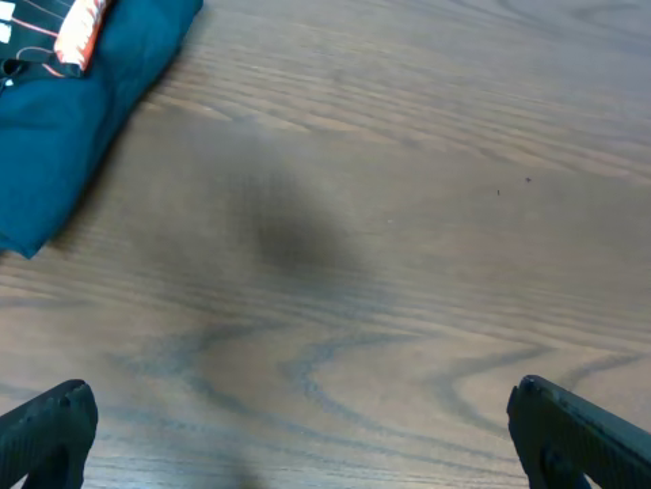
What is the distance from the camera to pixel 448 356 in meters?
0.345

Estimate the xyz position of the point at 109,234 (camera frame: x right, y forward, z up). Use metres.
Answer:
(-0.168, 0.332, 0.008)

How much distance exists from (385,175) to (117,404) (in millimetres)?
282

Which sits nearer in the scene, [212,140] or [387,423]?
[387,423]

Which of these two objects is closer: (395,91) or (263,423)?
(263,423)

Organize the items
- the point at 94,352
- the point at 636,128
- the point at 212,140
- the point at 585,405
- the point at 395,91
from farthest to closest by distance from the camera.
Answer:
the point at 636,128 > the point at 395,91 > the point at 212,140 > the point at 94,352 > the point at 585,405

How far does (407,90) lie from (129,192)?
0.286 meters

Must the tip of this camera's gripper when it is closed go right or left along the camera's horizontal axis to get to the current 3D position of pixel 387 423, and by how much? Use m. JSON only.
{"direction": "right", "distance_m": 0.049}

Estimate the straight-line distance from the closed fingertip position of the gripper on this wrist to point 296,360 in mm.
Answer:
232

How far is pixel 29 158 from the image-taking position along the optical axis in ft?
0.884

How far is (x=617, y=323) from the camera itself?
38.6cm

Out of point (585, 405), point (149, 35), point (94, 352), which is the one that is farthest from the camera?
point (149, 35)

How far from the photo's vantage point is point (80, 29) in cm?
28.0

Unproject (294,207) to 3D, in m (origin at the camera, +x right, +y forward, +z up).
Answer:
(-0.026, 0.373, 0.031)

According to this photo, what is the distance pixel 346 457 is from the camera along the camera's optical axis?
302 millimetres

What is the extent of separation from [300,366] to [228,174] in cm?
17.0

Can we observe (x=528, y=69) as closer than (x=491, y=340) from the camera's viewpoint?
No

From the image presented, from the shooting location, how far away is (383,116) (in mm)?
432

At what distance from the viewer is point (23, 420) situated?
69 mm

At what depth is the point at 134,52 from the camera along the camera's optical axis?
0.329 metres

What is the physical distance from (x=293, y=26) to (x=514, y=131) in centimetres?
25.2

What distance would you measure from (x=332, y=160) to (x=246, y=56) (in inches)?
5.62

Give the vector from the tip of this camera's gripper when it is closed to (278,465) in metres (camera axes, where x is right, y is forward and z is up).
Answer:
(-0.026, 0.196, -0.113)

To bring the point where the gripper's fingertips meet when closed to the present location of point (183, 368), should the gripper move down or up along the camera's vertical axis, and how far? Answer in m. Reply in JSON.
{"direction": "down", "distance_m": 0.053}

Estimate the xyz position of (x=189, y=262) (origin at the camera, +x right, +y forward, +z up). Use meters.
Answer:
(-0.105, 0.335, -0.014)

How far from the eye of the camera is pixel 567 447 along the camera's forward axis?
7.9cm

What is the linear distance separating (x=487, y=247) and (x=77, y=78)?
1.136 ft
